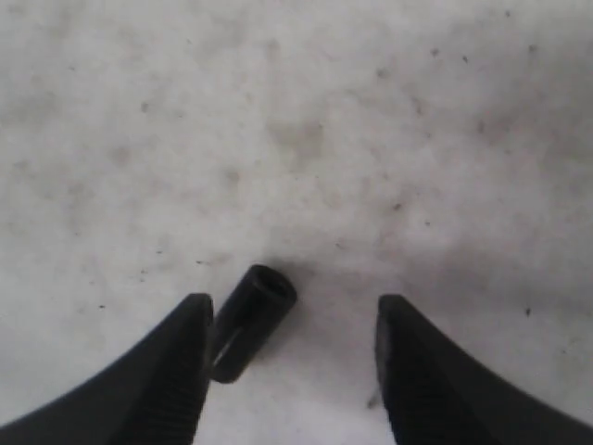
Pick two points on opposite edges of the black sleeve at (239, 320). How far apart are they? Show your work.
Real size ~ 1.8 cm
Opposite edges: (221, 307), (267, 341)
Size in pixels = sqrt((267 - 221)**2 + (341 - 307)**2) = 57 px
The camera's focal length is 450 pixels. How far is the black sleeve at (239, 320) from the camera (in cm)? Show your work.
Distance = focal length * real size / size in pixels = 450 * 1.8 / 57 = 14.2 cm
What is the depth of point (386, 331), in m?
0.108
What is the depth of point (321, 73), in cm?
13.7
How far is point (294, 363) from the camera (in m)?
0.150
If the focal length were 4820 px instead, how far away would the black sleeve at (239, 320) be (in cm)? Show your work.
Distance = focal length * real size / size in pixels = 4820 * 1.8 / 57 = 152.2 cm
